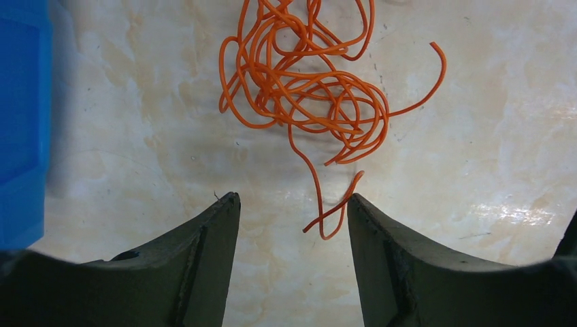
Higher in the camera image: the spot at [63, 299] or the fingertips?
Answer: the fingertips
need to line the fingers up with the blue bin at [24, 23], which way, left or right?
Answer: left
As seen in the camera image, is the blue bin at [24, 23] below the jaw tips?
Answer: no
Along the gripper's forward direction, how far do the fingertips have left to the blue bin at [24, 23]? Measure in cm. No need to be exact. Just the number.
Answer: 4
